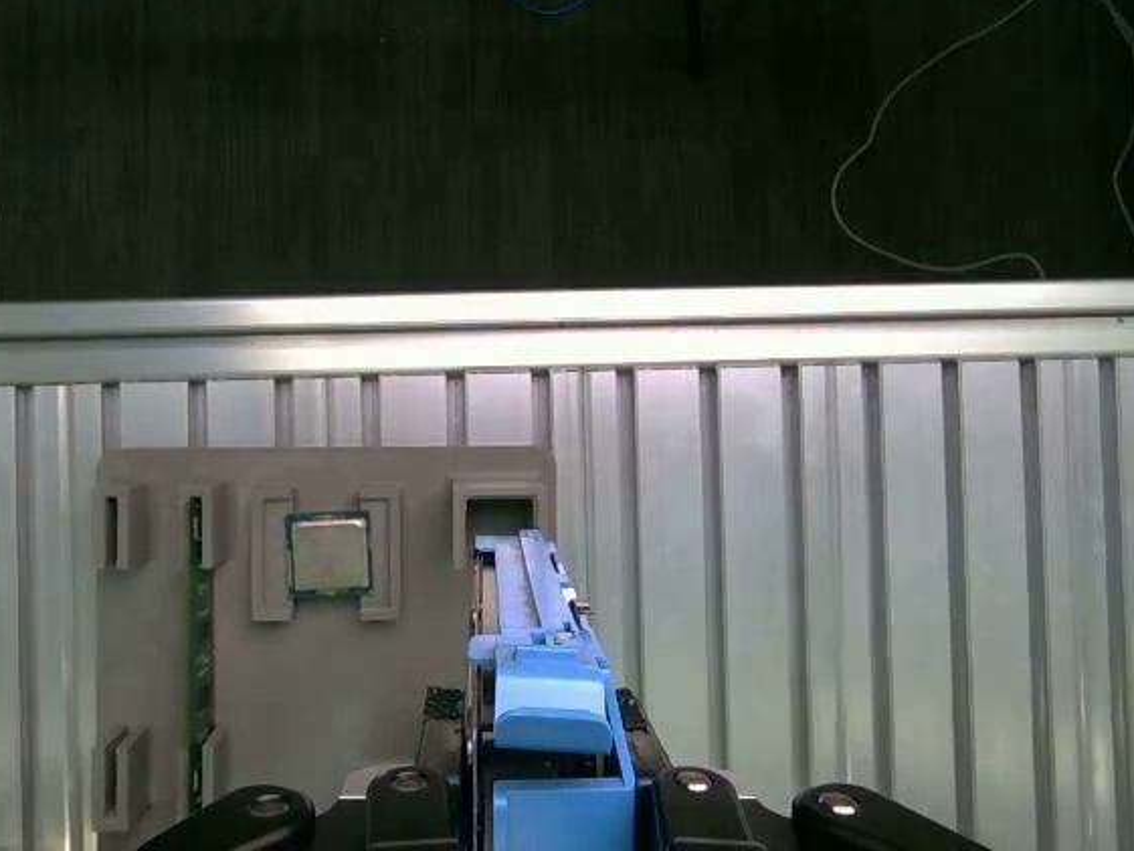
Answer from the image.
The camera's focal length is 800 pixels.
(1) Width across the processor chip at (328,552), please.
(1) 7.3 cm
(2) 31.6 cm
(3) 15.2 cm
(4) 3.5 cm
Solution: 4
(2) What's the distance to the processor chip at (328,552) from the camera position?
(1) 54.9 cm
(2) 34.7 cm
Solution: 2
